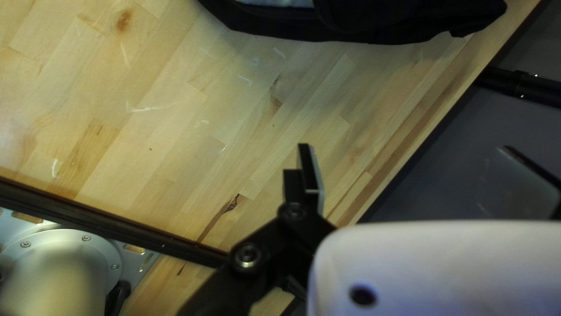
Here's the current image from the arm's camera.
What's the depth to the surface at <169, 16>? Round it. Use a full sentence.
In this image, the depth of the surface at <169, 16> is roughly 12 in.
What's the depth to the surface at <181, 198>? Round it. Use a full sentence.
In this image, the depth of the surface at <181, 198> is roughly 15 in.
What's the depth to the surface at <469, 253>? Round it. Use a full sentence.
In this image, the depth of the surface at <469, 253> is roughly 3 in.
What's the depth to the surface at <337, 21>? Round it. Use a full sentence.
In this image, the depth of the surface at <337, 21> is roughly 11 in.
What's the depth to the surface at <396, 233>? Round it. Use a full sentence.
In this image, the depth of the surface at <396, 233> is roughly 3 in.
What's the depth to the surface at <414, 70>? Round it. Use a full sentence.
In this image, the depth of the surface at <414, 70> is roughly 18 in.
